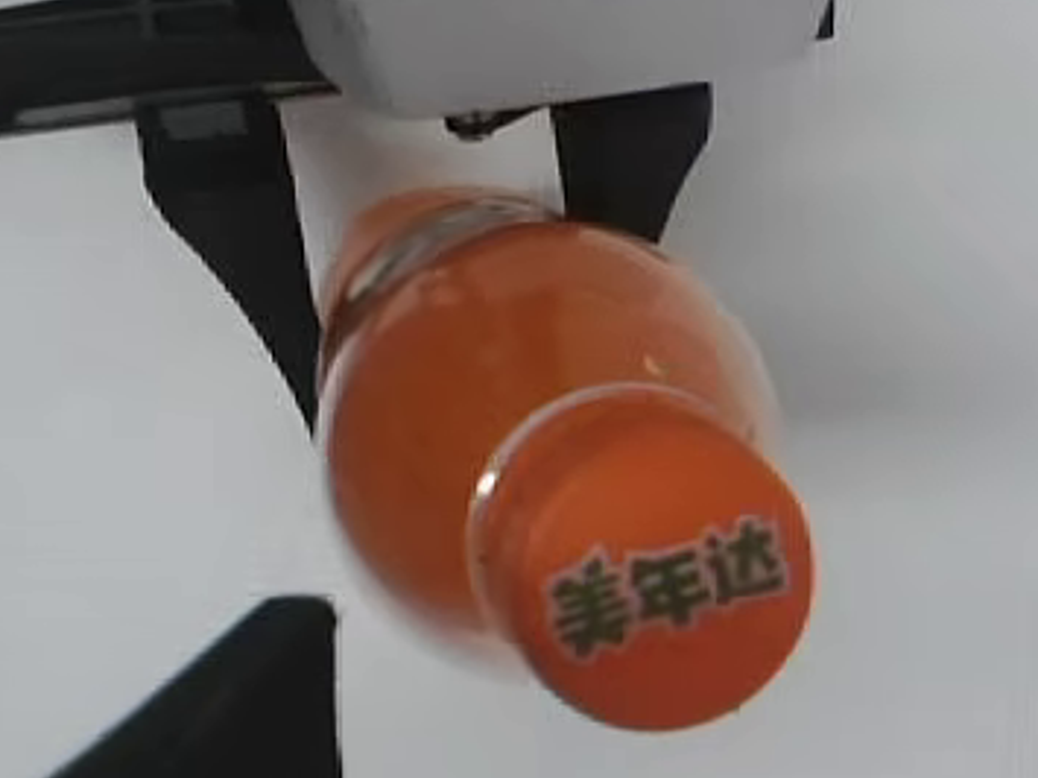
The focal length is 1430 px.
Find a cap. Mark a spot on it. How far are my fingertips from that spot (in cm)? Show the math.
Where the fingertips would meet: at (709, 703), depth: about 12.1 cm
Cap: at (659, 560), depth: about 13.0 cm
Ahead = object depth - fingertip depth = 13.0 - 12.1 = 0.9 cm
Right of the fingertips: about -0.5 cm
Down from the fingertips: about -1.1 cm
Straight-line distance = sqrt(ahead^2 + right^2 + down^2) = sqrt(0.9^2 + (-0.5)^2 + (-1.1)^2) = 1.5 cm
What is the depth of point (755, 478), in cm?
13.2
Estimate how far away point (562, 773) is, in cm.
38.0
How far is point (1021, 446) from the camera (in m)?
0.395
